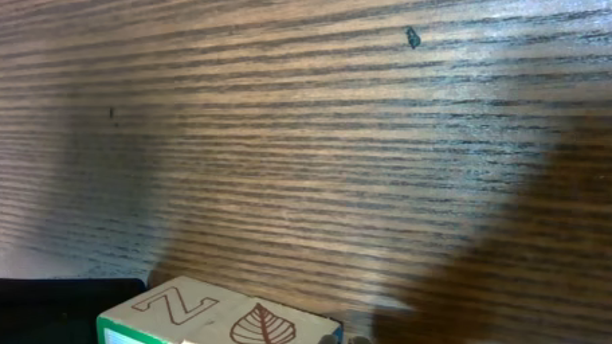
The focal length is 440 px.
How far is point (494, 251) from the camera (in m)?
0.097
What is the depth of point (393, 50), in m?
0.098
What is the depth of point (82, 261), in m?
0.166
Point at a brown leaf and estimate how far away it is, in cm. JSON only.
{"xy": [261, 331], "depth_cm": 11.2}
